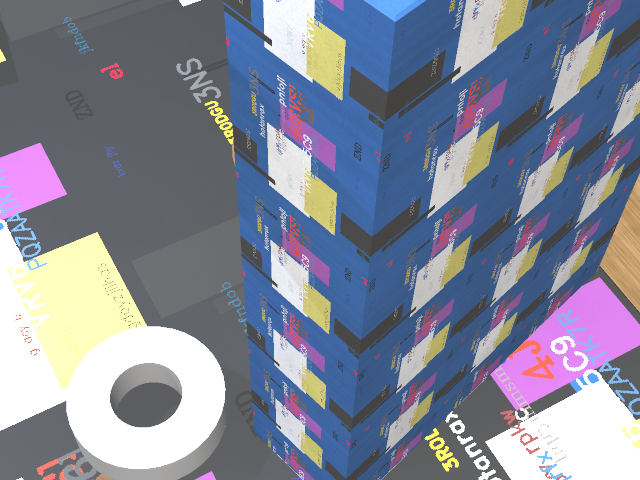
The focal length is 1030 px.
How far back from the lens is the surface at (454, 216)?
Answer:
~0.312 metres.
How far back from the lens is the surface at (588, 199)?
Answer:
~0.419 metres.
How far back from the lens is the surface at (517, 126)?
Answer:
~0.304 metres.
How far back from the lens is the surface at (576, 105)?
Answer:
~0.333 metres.
